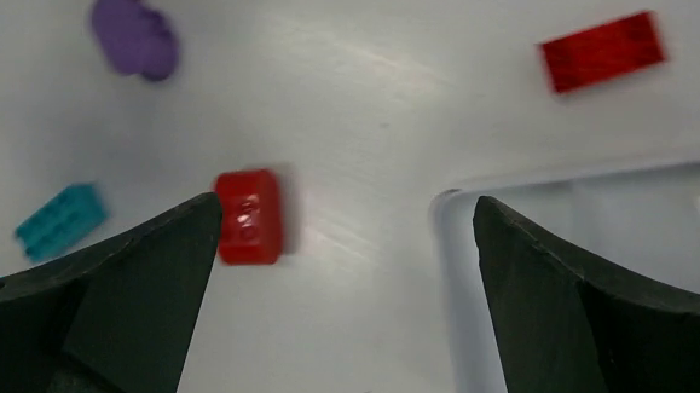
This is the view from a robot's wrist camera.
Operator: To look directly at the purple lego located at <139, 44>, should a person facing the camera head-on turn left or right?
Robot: Right
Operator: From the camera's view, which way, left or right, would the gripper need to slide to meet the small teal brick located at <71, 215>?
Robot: Left
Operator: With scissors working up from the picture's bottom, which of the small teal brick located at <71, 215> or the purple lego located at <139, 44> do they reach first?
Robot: The small teal brick
